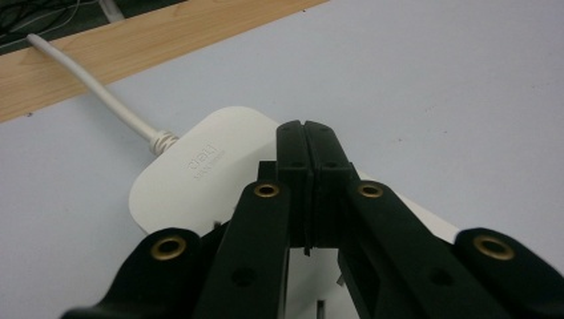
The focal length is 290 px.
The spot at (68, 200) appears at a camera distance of 0.14 metres.
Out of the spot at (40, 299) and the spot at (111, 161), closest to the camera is the spot at (40, 299).
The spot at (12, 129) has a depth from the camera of 0.16 metres.
